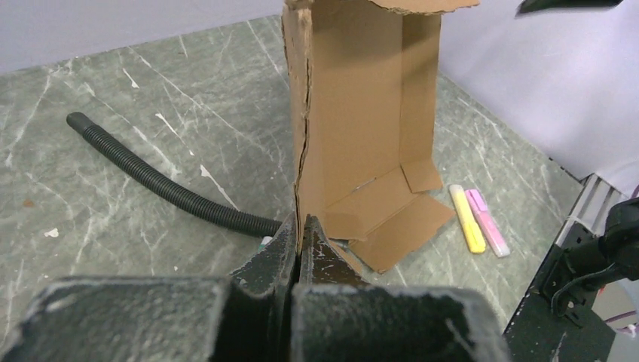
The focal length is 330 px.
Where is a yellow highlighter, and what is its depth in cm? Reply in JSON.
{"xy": [475, 241], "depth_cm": 48.4}
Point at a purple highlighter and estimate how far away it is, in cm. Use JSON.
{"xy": [478, 205], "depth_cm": 52.6}
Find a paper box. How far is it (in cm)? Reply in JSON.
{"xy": [362, 43], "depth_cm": 38.1}
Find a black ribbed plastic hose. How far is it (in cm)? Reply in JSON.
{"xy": [254, 225], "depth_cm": 40.8}
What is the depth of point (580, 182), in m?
0.689
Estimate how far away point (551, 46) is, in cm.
63.9
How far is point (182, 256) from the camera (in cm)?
37.4
